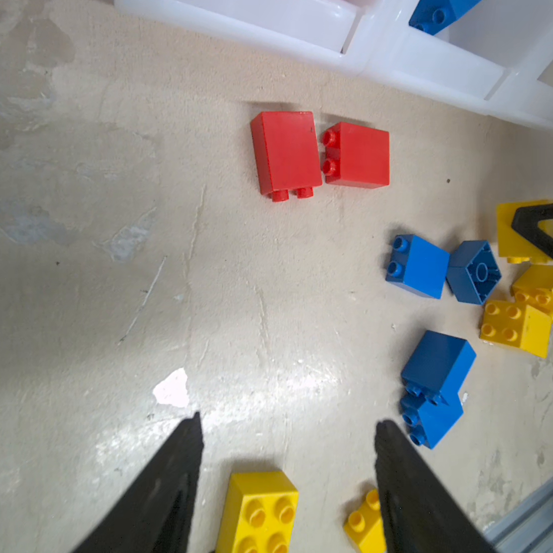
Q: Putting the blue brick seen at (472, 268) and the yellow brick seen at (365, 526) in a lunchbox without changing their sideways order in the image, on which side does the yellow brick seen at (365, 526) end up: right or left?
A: left
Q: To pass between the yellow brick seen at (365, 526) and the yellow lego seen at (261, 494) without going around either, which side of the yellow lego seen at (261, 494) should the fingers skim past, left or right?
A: right
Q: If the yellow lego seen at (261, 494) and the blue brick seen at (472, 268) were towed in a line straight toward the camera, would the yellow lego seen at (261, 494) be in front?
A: yes
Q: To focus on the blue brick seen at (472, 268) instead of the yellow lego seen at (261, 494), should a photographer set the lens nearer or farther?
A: farther
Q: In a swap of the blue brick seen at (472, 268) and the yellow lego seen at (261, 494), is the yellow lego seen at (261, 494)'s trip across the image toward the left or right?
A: right
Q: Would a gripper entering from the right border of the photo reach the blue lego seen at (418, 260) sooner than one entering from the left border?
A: yes
